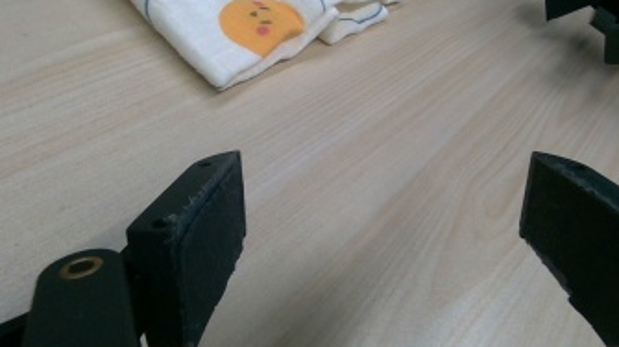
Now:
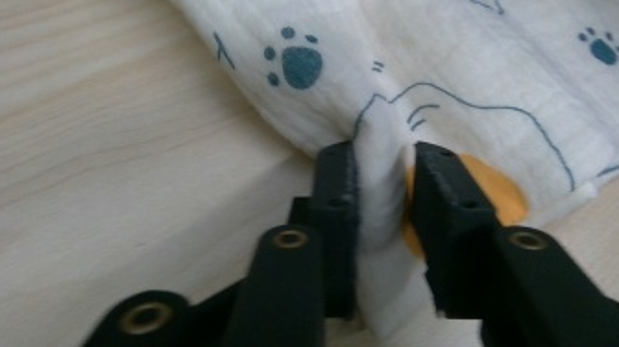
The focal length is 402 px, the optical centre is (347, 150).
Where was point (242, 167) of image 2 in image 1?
[106, 7]
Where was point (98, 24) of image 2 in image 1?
out of view
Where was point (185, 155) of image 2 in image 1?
out of view
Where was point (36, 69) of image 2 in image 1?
out of view
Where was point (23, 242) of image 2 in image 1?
out of view
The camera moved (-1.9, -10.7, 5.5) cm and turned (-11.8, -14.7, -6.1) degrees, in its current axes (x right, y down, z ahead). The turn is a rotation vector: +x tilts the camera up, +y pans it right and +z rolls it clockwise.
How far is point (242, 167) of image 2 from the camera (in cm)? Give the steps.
Match in image 1: (106, 7)
Lens distortion: small
With the camera's turn undone = (106, 7) rotated by (11.8, 14.7, 6.1) degrees = (233, -93)
Parallax in y = -93 − 167 = -260 px
Pixels from centre = -93 − 150 = -243 px
Depth = (focal length × move down − pixels from centre × move ahead) / parallax = (402 × (-10.7) − (-243) × 5.5) / (-260) = (-4301.4 − (-1336.5)) / (-260) = -2964.9 / (-260) = 11.4 cm
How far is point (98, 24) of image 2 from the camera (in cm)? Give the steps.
Match in image 1: out of view, so can't triangulate
Depth by eye ≈ 12.2 cm
